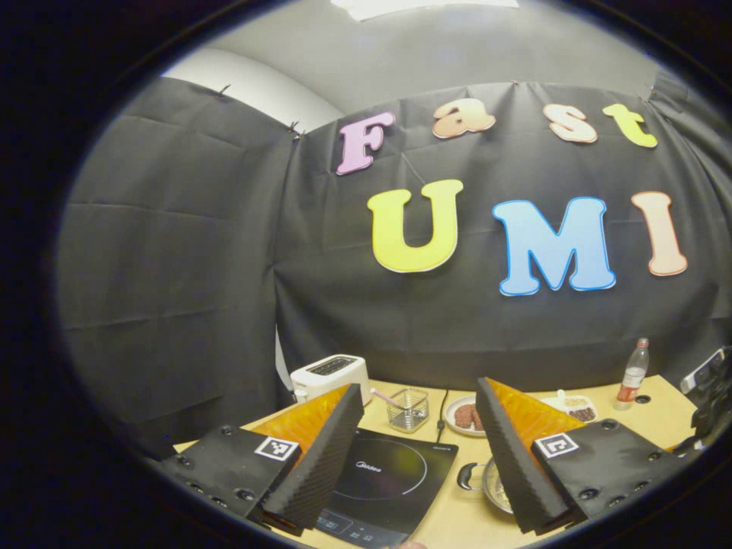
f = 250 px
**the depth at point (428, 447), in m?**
0.371 m.

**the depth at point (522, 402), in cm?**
9.3 cm.

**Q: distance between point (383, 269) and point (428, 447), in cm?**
67.2 cm.

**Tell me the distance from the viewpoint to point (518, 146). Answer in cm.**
65.0 cm.

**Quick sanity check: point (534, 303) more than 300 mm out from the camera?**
Yes.

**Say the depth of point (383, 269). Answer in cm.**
88.9 cm.

